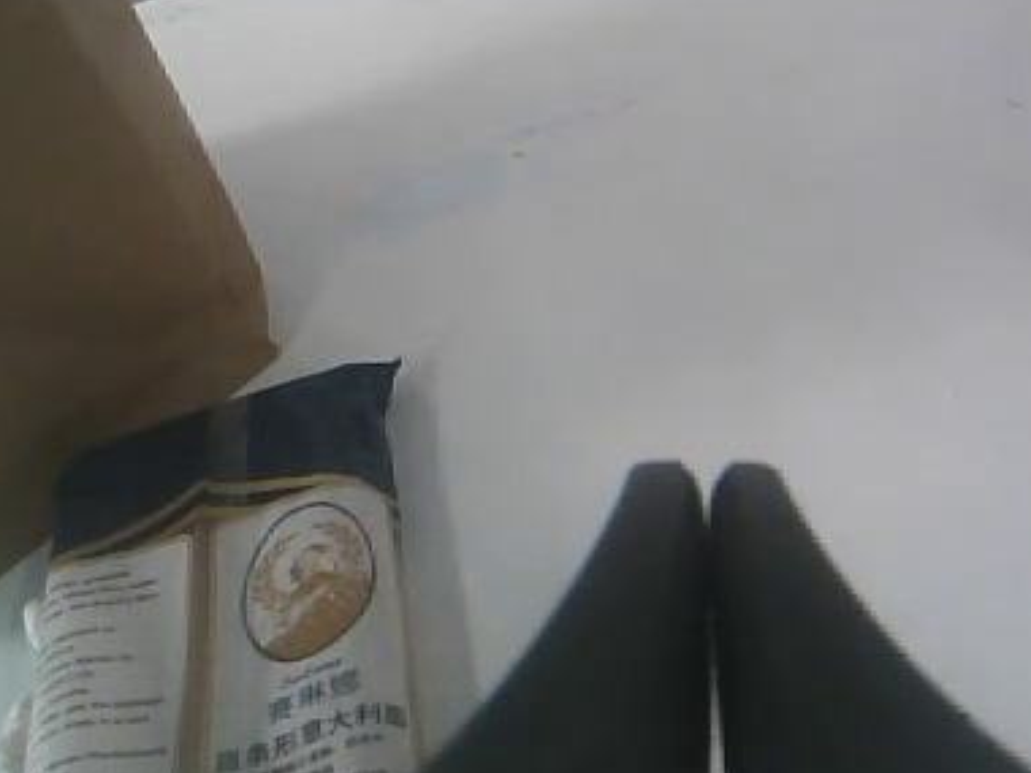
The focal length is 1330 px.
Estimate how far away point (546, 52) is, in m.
0.529
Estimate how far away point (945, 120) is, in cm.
42.9
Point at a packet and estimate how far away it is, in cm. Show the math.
Pixel: (221, 717)
Endpoints: (42, 641), (405, 641)
Span in pixels = 405 − 42 = 363 px
Physical span ≈ 8.3 cm
Depth = focal length × physical span ÷ span in pixels = 1330 × 8.3 ÷ 363 = 30.4 cm
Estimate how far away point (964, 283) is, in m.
0.369
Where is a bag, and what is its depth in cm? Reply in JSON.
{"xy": [39, 288], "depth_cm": 36.4}
